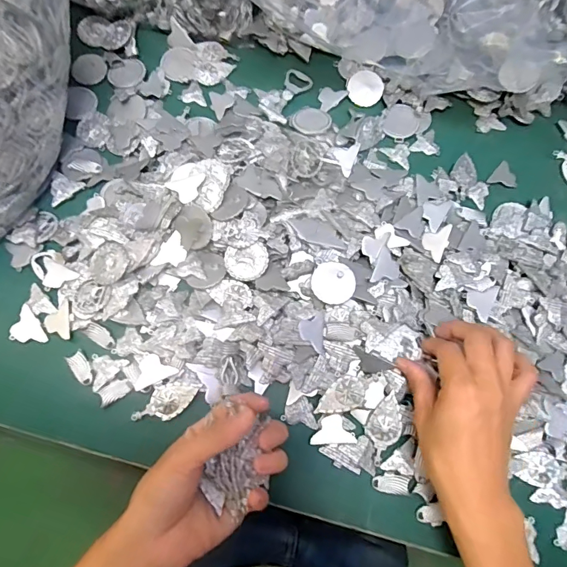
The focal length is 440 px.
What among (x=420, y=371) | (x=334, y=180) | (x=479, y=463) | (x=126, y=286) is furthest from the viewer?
(x=334, y=180)

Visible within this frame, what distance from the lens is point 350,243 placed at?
0.390 metres

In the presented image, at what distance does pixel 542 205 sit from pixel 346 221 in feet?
0.645

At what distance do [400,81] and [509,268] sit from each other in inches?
8.73

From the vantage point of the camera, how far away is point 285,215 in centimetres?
39.0

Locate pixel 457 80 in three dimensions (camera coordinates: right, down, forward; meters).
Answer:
(0.178, -0.208, 0.446)

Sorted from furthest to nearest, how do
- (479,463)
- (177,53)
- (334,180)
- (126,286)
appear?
(177,53) → (334,180) → (126,286) → (479,463)

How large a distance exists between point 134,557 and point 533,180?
47.1cm

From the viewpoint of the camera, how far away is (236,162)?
1.331 ft

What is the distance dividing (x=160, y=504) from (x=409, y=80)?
0.444 metres

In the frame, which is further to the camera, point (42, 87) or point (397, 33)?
point (397, 33)

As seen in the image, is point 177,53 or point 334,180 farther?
point 177,53

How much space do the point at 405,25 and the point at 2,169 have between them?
417mm

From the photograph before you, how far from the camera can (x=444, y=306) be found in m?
0.382

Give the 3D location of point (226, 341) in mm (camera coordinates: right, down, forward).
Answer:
(-48, 49, 368)

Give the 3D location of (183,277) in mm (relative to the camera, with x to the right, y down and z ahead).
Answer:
(-87, -6, 381)

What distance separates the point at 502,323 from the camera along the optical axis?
0.373m

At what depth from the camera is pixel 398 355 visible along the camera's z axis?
35.9 centimetres

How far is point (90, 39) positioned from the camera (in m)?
0.469

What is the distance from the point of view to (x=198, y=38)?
1.547 ft

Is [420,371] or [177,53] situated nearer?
[420,371]

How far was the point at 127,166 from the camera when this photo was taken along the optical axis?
42.3cm

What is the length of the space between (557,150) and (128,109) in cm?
44.0
